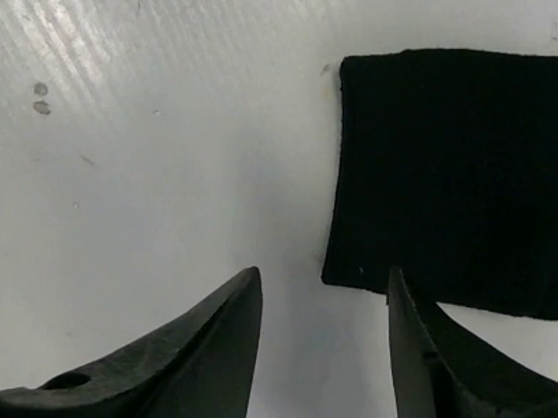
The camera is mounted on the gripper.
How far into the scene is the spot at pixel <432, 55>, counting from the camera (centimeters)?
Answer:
approx. 17.1 cm
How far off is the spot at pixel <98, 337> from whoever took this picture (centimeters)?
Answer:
approx. 18.9 cm
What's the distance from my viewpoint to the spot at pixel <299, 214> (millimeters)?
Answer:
approx. 183 mm
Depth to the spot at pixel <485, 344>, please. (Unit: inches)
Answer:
approx. 3.6 in
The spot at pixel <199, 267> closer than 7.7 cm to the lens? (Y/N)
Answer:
N
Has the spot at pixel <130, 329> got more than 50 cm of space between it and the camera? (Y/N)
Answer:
N
